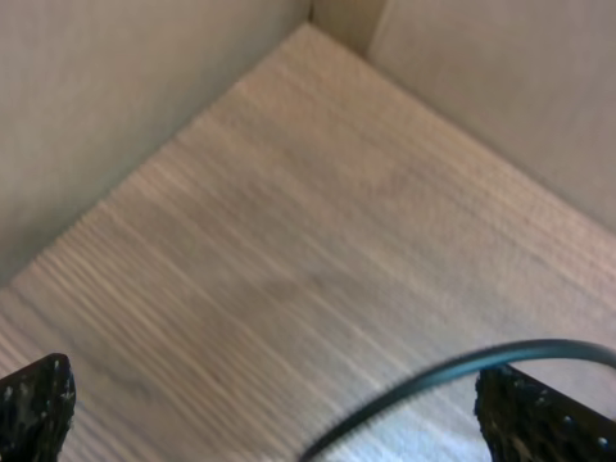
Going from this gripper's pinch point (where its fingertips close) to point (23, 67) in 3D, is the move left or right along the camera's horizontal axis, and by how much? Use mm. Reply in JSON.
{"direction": "left", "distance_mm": 116}

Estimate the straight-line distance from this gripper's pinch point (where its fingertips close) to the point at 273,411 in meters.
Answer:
0.137

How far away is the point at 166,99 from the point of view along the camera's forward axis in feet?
0.865

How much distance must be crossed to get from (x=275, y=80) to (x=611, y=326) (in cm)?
26.6

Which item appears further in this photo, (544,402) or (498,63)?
(498,63)

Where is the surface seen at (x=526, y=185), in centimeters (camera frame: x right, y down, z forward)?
(14.7, -3.1, 29.0)

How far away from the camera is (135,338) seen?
22.0 centimetres

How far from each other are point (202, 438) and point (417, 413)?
11.4cm

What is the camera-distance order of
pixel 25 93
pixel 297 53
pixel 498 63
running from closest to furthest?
pixel 25 93 < pixel 498 63 < pixel 297 53

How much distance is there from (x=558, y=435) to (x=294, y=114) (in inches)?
9.81

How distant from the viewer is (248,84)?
0.292m

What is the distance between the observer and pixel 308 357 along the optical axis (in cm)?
23.0

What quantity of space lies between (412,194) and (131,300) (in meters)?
0.185

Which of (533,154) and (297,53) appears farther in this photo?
(297,53)

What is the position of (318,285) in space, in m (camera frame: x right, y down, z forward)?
(0.006, 0.032, 0.245)

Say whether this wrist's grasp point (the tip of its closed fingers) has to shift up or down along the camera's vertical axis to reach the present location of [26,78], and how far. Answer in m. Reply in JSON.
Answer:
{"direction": "up", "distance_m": 0.101}

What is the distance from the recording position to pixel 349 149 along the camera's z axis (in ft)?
0.928

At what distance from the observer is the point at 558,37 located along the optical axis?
0.222 meters

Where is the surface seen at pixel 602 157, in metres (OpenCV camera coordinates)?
(0.172, -0.043, 0.254)

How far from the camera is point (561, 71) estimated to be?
233 mm

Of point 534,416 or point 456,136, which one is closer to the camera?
point 534,416

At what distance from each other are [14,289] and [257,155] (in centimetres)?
16.2

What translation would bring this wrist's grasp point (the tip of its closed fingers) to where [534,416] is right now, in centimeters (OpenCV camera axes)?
(4.8, 0.0, -1.7)

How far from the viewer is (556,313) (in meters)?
0.259

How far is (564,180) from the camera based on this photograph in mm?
282

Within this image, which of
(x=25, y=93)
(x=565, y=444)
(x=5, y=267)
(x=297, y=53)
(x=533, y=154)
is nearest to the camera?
(x=565, y=444)
